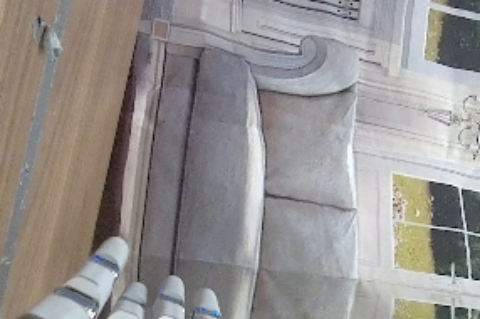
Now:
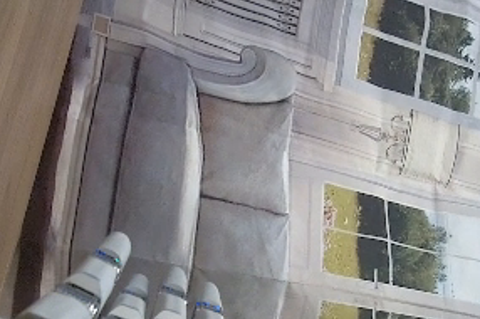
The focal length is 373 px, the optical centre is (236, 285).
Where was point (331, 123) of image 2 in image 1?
[397, 109]
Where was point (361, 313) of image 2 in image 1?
[438, 310]
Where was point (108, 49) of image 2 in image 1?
[168, 53]
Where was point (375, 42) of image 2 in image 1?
[443, 19]
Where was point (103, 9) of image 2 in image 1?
[162, 13]
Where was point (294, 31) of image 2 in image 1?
[355, 15]
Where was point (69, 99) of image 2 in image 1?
[133, 107]
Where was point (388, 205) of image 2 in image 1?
[463, 194]
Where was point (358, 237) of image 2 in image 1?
[431, 229]
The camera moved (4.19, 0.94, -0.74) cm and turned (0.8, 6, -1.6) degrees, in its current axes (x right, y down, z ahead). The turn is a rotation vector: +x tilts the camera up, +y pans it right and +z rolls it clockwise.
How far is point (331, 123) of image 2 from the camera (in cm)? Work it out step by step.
In image 1: (397, 109)
Lens distortion: small, but non-square pixels can throw off triangulation
Depth ≈ 65.8 cm
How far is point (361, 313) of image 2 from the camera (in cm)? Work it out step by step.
In image 1: (438, 310)
Lens distortion: small
Corrected for the turn = (438, 310) rotated by (-0.8, -6, 1.6) degrees = (389, 319)
Parallax in x = 389 − 361 = 28 px
Pixels from centre = 389 − 236 = 153 px
Depth = (focal length × move right − pixels from centre × move ahead) ÷ parallax = (373 × 4.19 − 153 × (-0.74)) ÷ 28 = (1562.87 − (-113.22)) ÷ 28 = 1676.09 ÷ 28 = 59.9 cm
